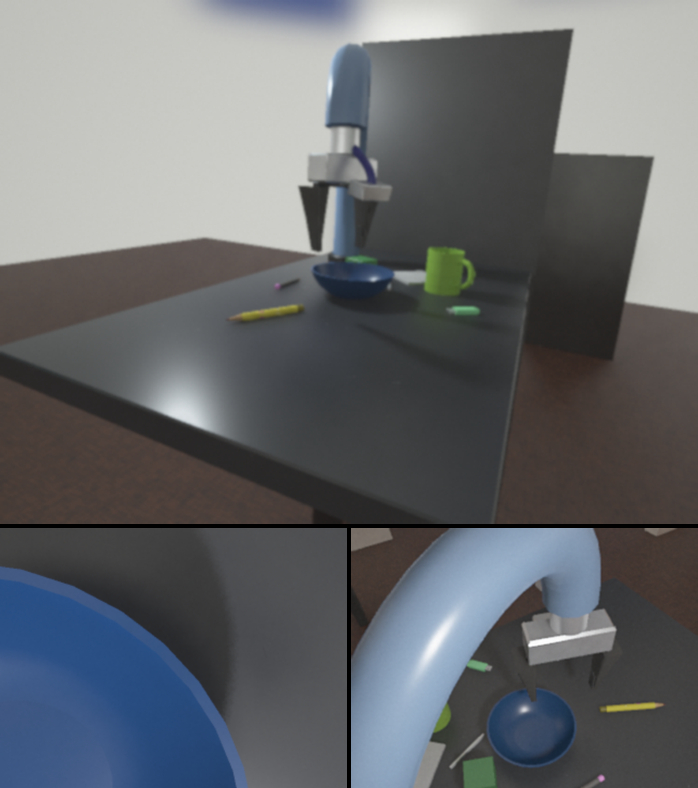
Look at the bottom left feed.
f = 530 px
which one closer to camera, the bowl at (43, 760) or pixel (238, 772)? Pixel (238, 772).
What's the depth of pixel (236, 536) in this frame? About 17.2cm.
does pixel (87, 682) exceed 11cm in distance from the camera Yes.
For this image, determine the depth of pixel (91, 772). About 18.2cm.
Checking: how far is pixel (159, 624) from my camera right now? About 17.7cm.
